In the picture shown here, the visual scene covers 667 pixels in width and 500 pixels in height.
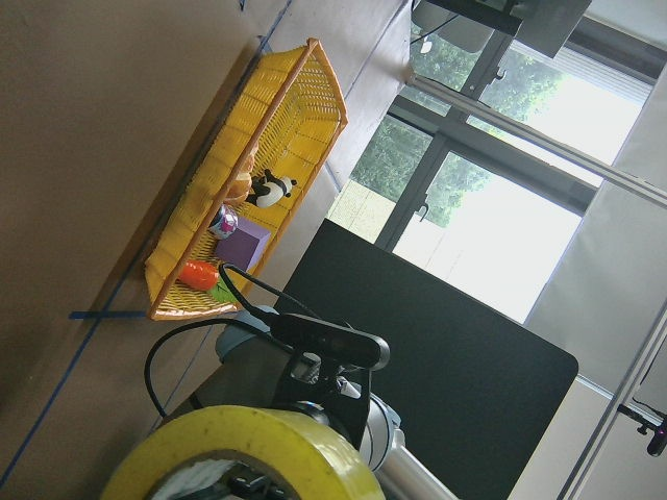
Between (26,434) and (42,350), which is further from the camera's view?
(26,434)

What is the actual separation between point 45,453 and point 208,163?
1.463 feet

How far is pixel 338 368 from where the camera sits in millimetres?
406

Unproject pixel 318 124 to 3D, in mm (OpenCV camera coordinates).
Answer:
(-27, -224, 846)

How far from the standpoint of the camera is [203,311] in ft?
2.35

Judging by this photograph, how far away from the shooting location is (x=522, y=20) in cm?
122.2

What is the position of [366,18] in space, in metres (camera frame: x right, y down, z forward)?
(0.060, -0.434, 0.896)

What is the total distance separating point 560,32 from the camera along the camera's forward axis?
1.24 metres

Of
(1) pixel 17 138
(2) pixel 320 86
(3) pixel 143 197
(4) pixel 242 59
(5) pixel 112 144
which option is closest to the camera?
(1) pixel 17 138

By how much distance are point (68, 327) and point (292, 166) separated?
0.44m

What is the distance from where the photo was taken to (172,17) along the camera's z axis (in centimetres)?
44.7

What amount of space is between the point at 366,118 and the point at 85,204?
2.951ft

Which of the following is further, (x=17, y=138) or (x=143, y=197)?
(x=143, y=197)

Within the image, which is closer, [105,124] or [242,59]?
[105,124]

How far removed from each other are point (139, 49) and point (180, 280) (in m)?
0.35

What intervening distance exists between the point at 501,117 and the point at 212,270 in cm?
97.9

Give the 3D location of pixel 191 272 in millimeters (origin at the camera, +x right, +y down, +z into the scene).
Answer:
(-203, 28, 690)

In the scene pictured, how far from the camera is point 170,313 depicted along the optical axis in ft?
2.04

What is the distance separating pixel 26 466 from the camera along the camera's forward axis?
2.025 feet

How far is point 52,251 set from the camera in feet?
1.52

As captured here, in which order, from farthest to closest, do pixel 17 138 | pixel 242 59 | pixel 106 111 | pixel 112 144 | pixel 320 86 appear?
pixel 320 86 > pixel 242 59 > pixel 112 144 > pixel 106 111 > pixel 17 138

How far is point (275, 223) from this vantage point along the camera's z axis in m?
0.85

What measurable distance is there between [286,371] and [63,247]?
0.837 ft
